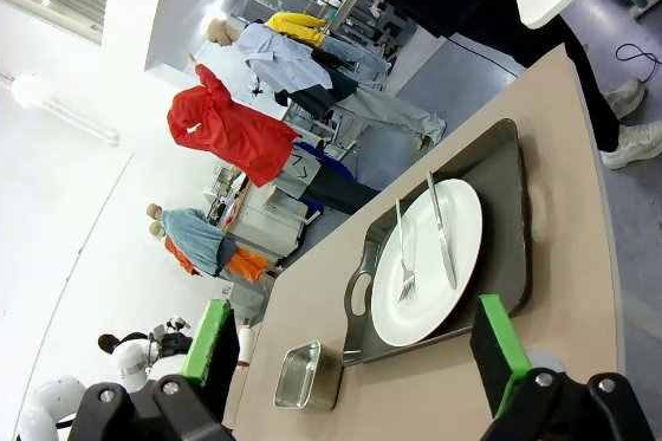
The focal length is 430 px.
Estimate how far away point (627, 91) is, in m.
1.393
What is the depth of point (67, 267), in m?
3.849
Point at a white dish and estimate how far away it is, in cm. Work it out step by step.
Pixel: (403, 322)
Endpoints: (396, 346), (456, 180)
Size in the image = √((456 - 396)² + (346 - 180)²) = 177 px
Real size ≈ 25.4 cm
Distance = focal length × real size / size in the image = 430 × 25.4 / 177 = 61.7 cm
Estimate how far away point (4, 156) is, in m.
3.734
